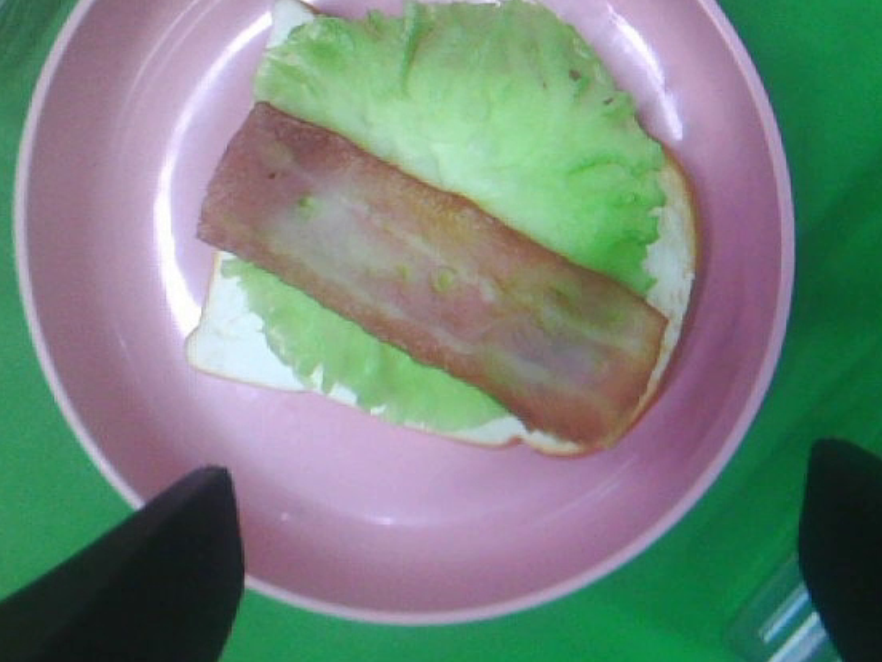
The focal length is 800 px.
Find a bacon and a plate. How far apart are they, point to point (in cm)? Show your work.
Bacon: pixel (393, 251), depth ≈ 21.6 cm
Plate: pixel (379, 523), depth ≈ 24.6 cm
Difference across the image ≈ 8.2 cm
Depth difference = 24.6 - 21.6 = 3.0 cm
Total distance = √(difference across the image² + depth difference²) = √(8.2² + 3.0²) = 8.7 cm
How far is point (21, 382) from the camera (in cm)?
26.0
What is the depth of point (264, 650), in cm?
26.5
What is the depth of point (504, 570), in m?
0.234
